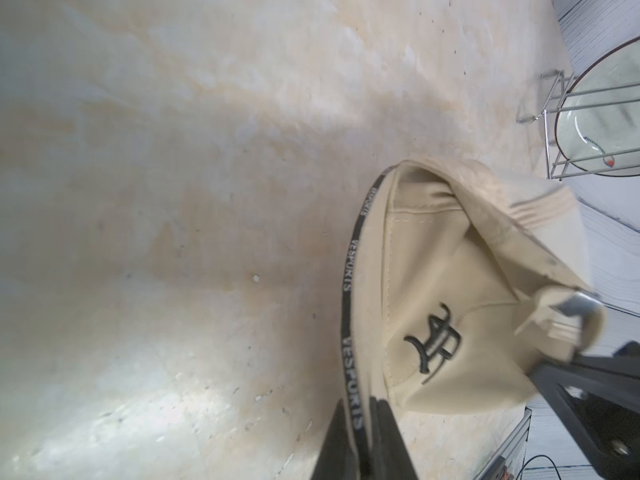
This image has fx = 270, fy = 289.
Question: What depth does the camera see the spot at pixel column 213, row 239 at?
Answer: 126 mm.

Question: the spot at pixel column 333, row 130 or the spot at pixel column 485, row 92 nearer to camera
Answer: The spot at pixel column 333, row 130.

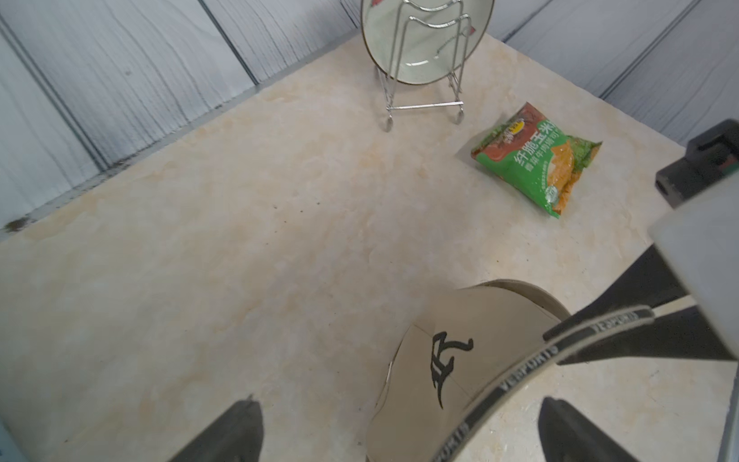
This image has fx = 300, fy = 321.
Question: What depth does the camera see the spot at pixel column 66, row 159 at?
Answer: 365 mm.

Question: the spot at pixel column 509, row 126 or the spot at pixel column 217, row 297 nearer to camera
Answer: The spot at pixel column 217, row 297.

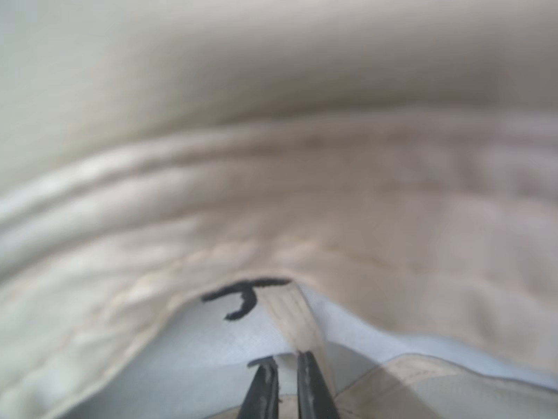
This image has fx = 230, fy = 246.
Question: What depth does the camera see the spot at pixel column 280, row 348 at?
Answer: 94 mm.

